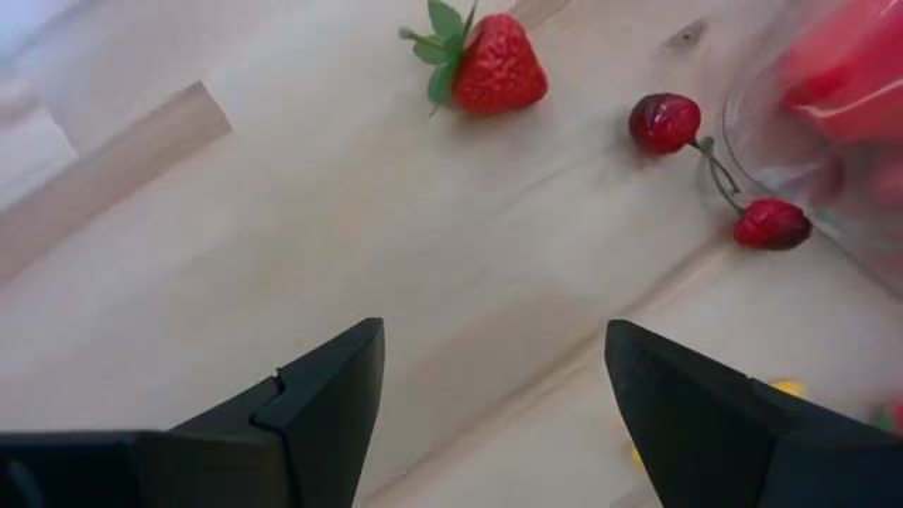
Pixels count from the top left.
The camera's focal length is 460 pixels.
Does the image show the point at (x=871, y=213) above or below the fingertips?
above

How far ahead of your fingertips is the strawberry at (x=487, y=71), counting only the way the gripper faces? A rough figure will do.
6 centimeters

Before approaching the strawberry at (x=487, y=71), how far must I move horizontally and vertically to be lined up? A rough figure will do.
0 centimeters to the left, 6 centimeters up

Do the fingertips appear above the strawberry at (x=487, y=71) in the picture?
no

